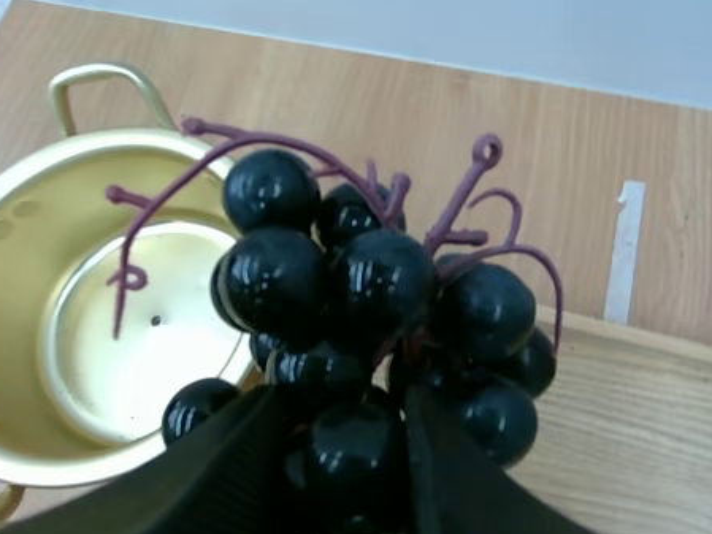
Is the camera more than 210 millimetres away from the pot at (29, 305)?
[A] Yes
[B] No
A
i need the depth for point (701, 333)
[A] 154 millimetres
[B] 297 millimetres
B
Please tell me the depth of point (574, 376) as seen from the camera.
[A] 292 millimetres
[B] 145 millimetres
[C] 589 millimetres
A
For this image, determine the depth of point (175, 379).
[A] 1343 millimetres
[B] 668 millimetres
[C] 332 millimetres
C
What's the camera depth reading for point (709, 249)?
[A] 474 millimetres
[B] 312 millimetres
B
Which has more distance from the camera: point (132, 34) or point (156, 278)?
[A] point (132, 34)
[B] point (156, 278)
A
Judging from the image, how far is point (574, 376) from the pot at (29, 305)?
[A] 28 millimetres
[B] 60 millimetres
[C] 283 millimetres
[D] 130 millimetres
C
